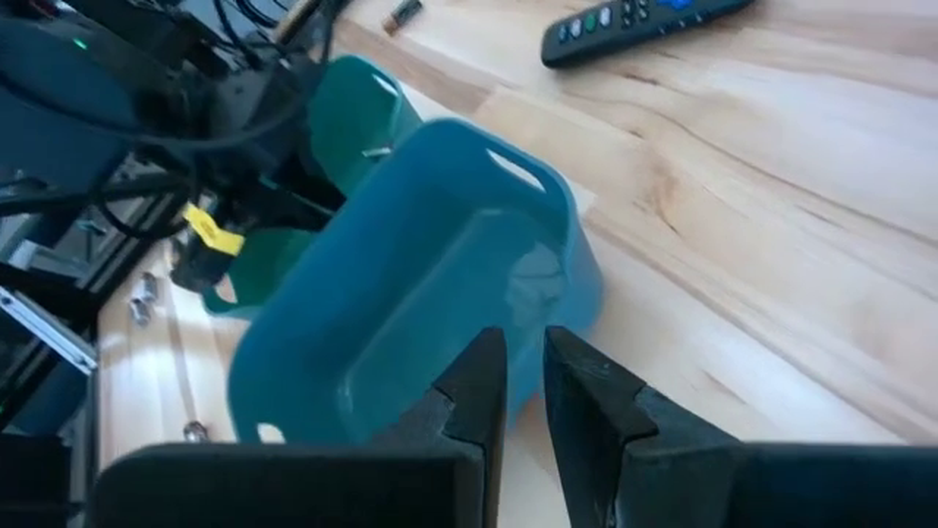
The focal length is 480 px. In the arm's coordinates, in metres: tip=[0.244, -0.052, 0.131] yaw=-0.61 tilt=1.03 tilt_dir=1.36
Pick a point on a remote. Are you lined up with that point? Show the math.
Remote: at (623, 22)
Where the gripper would land if lowered vertically: (672, 449)
Gap right in the picture: about 0.030 m (measured in the arm's xy plane; from this camera angle, the point appears left of the landing spot)
Gap up in the picture: about 0.255 m
Picture right, in the arm's axes = (cos(yaw), sin(yaw)) = (cos(-0.61), sin(-0.61)) = (0.820, -0.573)
Picture up, in the arm's axes = (-sin(yaw), cos(yaw)) = (0.573, 0.820)
Move = gap right * picture right + gap up * picture up = 0.030 * (0.820, -0.573) + 0.255 * (0.573, 0.820) = (0.171, 0.192) m
Target = tip + move = (0.244, -0.052) + (0.171, 0.192) = (0.415, 0.140) m
Distance to move = sqrt(0.171^2 + 0.192^2) = 0.257 m
Lined up (within 0.02 m)? 0.257 >= 0.02, so no
